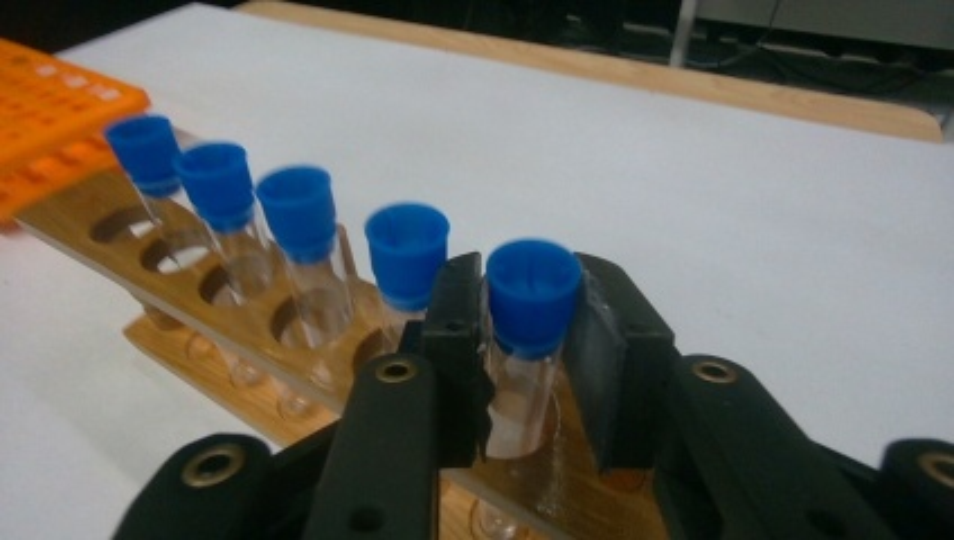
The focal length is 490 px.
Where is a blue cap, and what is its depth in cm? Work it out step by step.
Position in the image: (406, 230)
Endpoints: (407, 203), (407, 309)
Span in pixels = 309 - 203 = 106 px
True span: about 1.9 cm
Depth = focal length * true span / span in pixels = 490 * 1.9 / 106 = 8.8 cm
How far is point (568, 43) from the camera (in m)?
1.994
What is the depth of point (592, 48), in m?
1.940
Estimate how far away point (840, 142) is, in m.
0.325
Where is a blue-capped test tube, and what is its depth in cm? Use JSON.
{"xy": [293, 192], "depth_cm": 11.2}
